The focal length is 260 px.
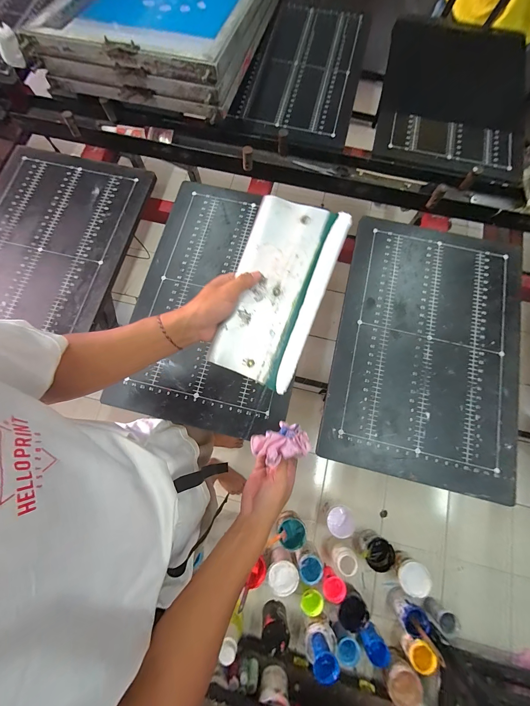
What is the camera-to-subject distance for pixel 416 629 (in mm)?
978

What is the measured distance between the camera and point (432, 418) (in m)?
0.55

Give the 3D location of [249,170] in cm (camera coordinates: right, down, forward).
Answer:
(-3.9, -46.6, 66.7)

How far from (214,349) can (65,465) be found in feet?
0.68

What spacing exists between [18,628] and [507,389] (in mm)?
785

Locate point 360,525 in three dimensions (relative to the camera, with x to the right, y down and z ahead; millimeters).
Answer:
(429, 778, 1173)

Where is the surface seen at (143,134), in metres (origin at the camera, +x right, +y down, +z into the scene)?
(-0.314, -0.566, 0.675)

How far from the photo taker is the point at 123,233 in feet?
2.13

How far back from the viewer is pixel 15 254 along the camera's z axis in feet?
2.07

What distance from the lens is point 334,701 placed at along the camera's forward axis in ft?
3.08

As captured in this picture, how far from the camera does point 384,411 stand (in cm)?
55.1

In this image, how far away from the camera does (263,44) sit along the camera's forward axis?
726 millimetres

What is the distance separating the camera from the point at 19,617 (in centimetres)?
17.3

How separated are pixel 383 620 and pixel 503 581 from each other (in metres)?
0.52

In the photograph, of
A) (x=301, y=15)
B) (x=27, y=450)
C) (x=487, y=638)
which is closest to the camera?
(x=27, y=450)

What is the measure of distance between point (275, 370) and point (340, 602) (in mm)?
1189

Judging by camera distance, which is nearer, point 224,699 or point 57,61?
point 57,61

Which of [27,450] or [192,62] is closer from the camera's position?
[27,450]

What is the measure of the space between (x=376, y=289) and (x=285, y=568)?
3.570ft

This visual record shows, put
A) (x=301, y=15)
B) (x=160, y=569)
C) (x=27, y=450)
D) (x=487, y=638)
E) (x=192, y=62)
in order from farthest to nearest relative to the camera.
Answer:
(x=487, y=638) → (x=301, y=15) → (x=192, y=62) → (x=160, y=569) → (x=27, y=450)

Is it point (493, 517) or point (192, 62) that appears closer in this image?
point (192, 62)

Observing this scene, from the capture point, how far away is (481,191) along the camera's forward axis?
64.4 centimetres

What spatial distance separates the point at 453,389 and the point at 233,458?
38.31 inches
